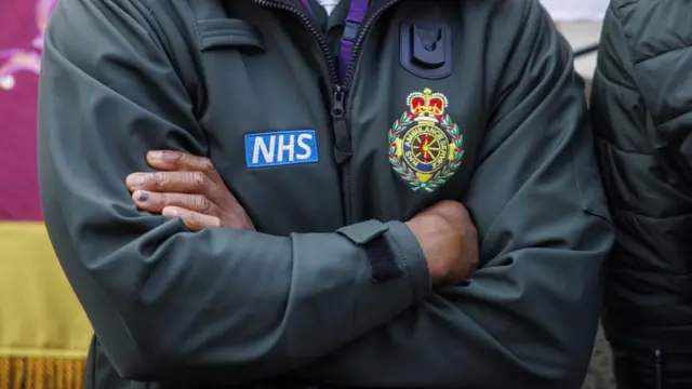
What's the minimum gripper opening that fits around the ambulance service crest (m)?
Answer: 0.09 m or so.
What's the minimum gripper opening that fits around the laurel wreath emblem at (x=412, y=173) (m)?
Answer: 0.09 m or so.
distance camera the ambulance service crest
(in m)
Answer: It's roughly 1.70 m from the lens.
